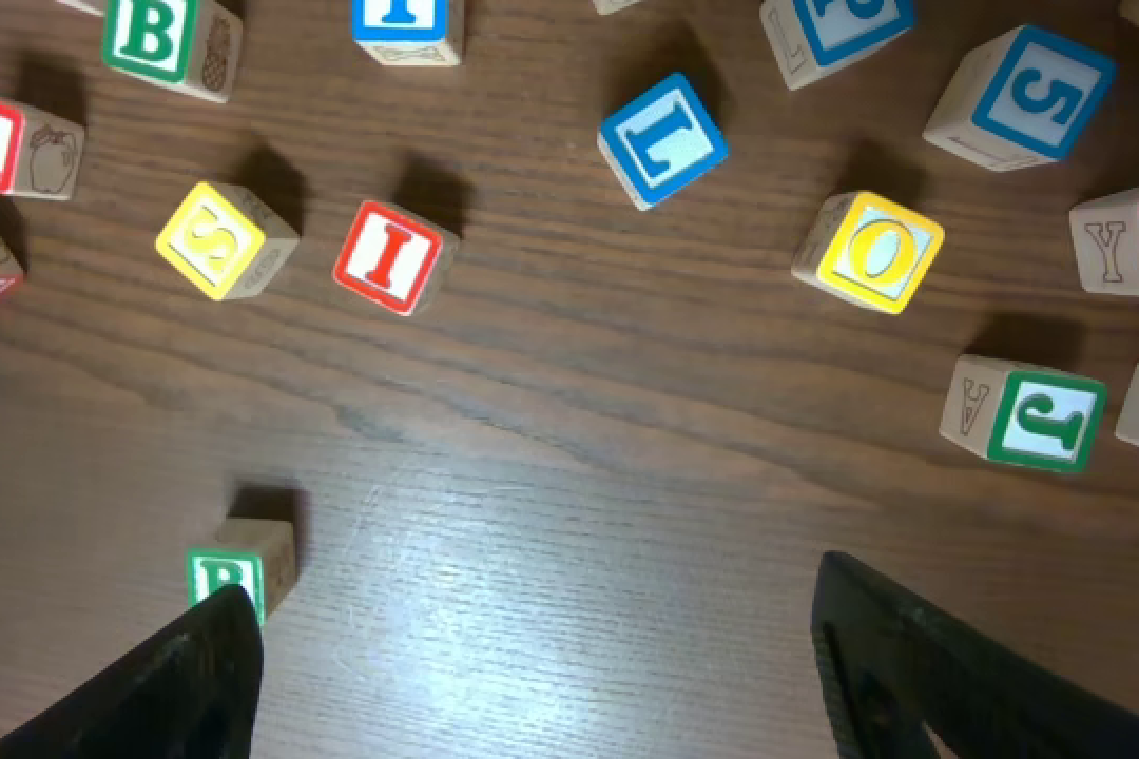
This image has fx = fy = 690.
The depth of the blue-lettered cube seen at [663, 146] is 8 inches.
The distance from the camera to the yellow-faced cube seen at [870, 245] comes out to 8 inches.
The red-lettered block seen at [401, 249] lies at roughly 9 inches from the camera.
